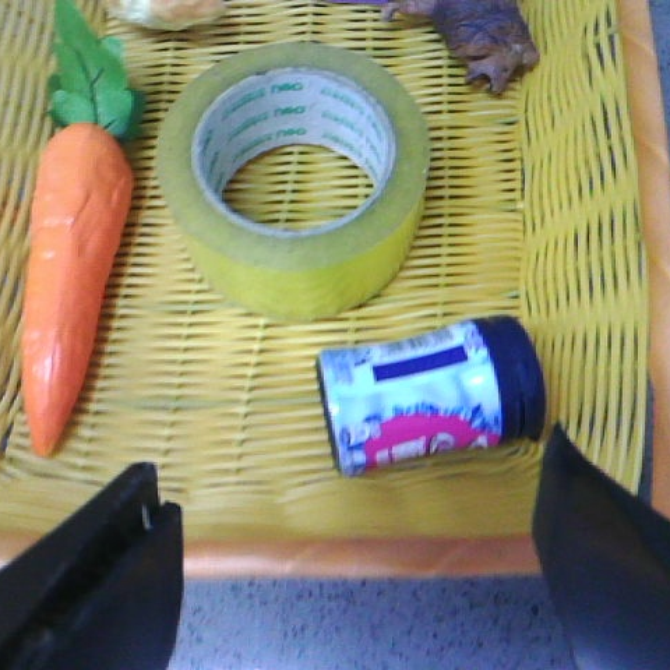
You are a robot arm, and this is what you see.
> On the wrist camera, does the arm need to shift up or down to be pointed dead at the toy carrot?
Up
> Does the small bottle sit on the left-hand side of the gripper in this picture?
No
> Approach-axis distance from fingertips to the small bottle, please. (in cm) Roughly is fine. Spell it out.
Twelve centimetres
